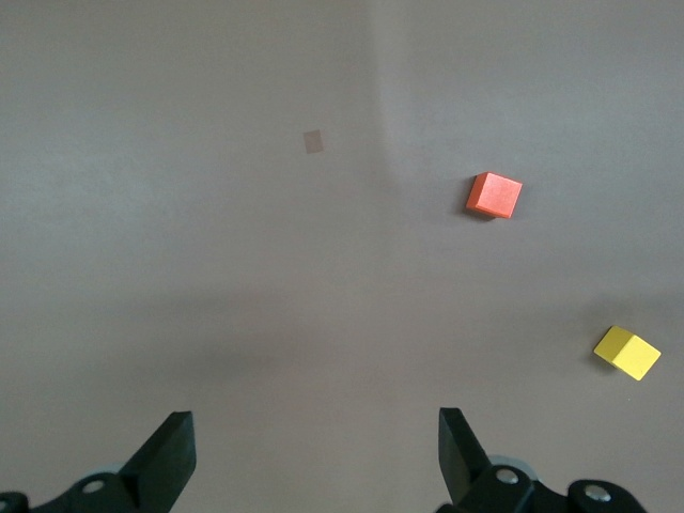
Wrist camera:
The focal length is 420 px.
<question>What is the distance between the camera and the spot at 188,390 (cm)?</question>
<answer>Approximately 62.2cm.</answer>
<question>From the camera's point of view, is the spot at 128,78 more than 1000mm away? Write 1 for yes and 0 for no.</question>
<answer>0</answer>
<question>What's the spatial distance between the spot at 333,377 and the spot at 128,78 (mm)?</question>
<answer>About 513mm.</answer>
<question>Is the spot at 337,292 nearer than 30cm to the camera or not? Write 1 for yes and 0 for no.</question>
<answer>0</answer>
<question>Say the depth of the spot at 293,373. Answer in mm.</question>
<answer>618mm or so.</answer>
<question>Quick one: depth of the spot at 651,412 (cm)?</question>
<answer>That's 62.5cm.</answer>
